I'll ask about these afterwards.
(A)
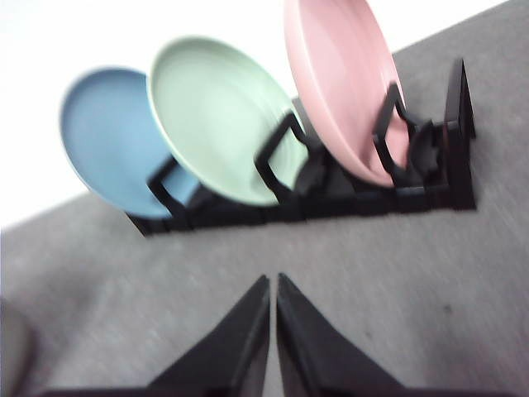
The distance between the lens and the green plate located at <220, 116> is 42 cm.
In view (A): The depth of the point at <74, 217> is 70 cm.
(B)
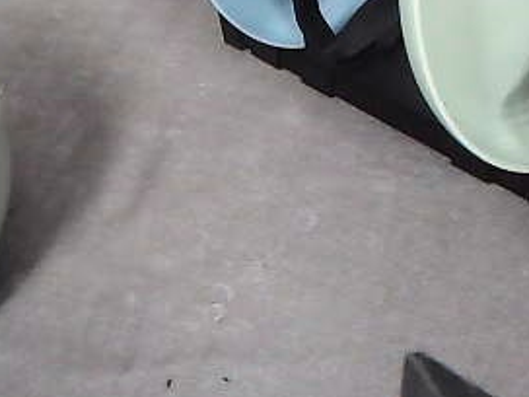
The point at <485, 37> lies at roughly 45 cm from the camera.
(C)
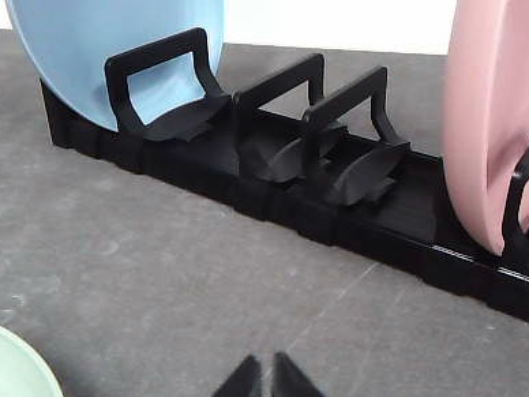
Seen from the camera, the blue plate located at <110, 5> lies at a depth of 47 cm.
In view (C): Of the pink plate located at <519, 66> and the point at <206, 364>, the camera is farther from the pink plate located at <519, 66>.
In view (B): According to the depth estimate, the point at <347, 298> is 46 cm from the camera.
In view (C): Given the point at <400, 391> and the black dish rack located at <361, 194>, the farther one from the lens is the black dish rack located at <361, 194>.
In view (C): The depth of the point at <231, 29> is 72 cm.
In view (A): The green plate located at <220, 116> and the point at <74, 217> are 44 cm apart.
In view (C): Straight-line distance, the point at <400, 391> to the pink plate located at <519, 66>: 21 cm.
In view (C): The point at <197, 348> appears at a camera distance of 29 cm.
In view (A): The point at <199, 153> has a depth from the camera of 36 cm.
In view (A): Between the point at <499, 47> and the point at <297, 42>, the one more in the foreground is the point at <297, 42>.
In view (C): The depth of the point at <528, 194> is 37 cm.
